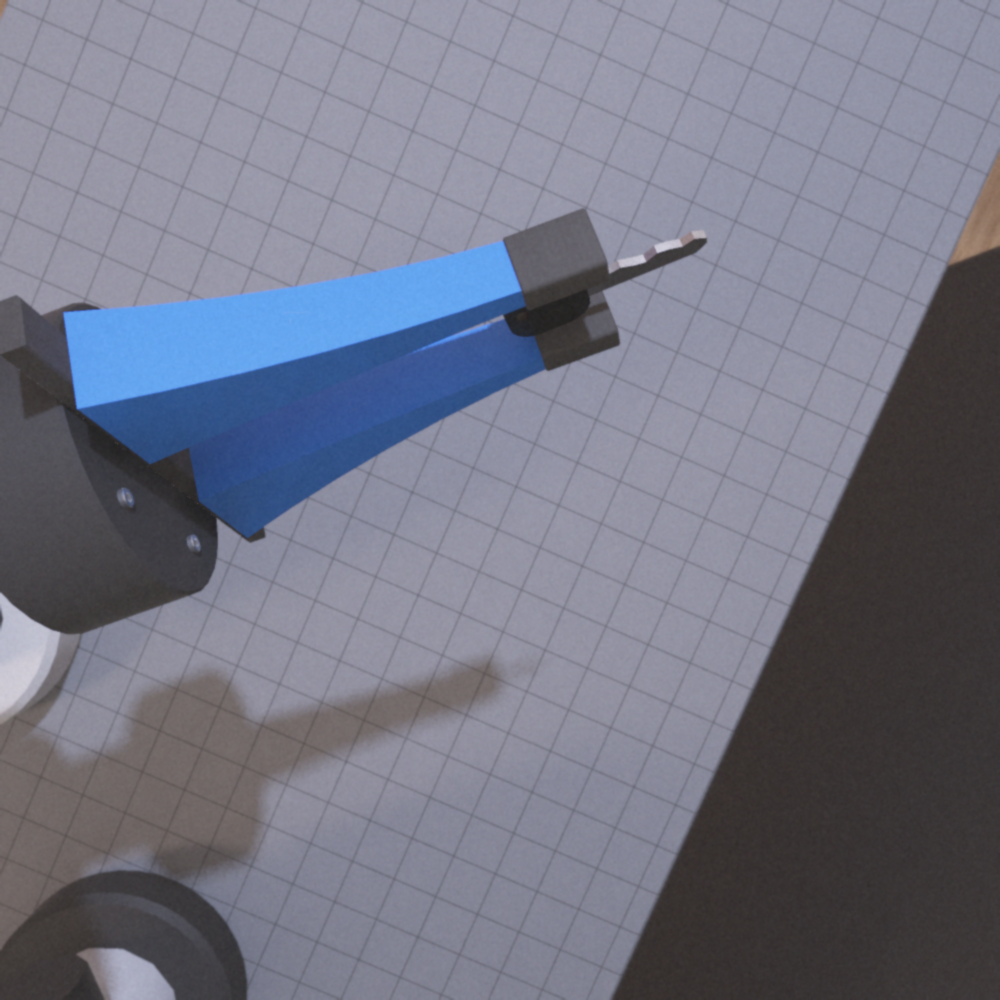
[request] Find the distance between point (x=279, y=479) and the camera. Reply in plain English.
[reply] From the look of it, point (x=279, y=479) is 271 millimetres from the camera.
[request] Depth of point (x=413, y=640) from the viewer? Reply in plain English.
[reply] In this image, the depth of point (x=413, y=640) is roughly 540 millimetres.
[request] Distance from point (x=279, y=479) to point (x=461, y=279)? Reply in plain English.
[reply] In the real scene, point (x=461, y=279) and point (x=279, y=479) are separated by 77 millimetres, point to point.
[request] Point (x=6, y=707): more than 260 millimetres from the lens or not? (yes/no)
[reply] Yes.
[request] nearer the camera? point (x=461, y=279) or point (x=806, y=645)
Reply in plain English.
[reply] In the depth comparison of point (x=461, y=279) and point (x=806, y=645), the closer one is point (x=461, y=279).
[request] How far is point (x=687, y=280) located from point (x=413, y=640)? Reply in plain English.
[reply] The vector from point (x=687, y=280) to point (x=413, y=640) has a length of 239 millimetres.
